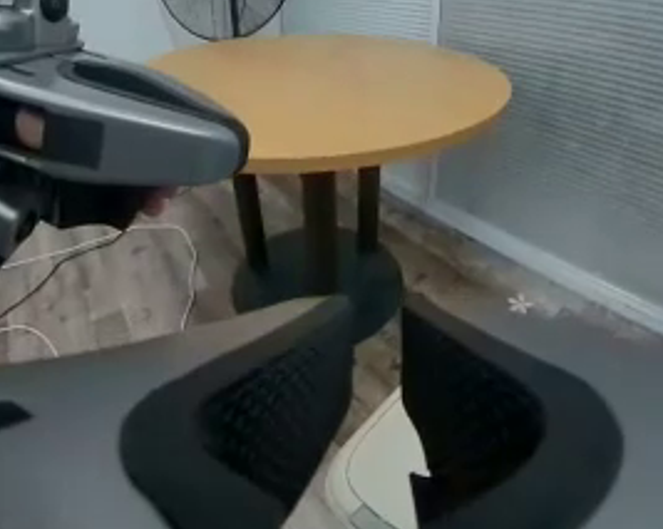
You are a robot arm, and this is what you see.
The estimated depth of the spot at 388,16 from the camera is 1175 millimeters.
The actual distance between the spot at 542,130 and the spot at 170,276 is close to 1328 millimeters.
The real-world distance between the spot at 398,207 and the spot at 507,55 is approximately 756 millimeters.
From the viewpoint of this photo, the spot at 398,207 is 1536 millimeters away.
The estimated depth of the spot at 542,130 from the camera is 990 millimeters.
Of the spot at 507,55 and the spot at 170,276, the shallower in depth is the spot at 507,55.
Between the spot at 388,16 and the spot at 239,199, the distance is 871 millimeters.
